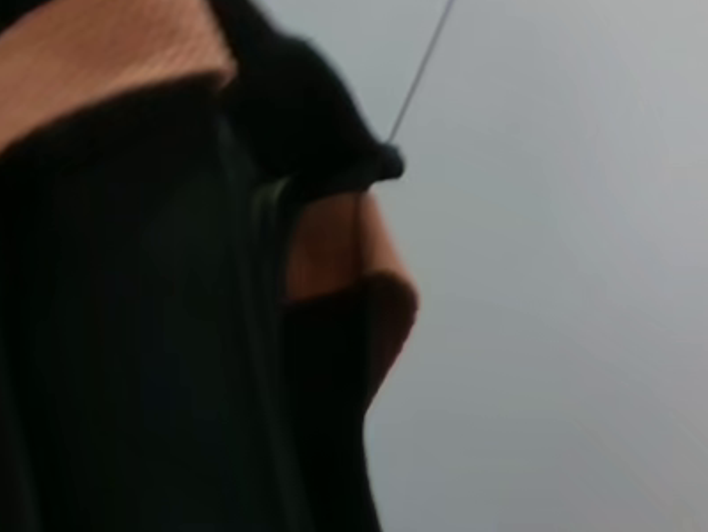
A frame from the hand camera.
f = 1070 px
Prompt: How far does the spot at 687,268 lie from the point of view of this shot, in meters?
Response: Estimated at 0.440 meters.

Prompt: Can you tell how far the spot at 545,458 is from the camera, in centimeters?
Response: It's roughly 44.6 centimeters from the lens.

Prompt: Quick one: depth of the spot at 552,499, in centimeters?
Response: Around 44.1 centimeters.

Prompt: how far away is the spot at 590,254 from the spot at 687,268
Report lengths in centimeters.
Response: Somewhere around 4.0 centimeters.

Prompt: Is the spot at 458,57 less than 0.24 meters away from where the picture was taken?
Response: no

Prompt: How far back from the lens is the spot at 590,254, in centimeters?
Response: 45.9 centimeters.

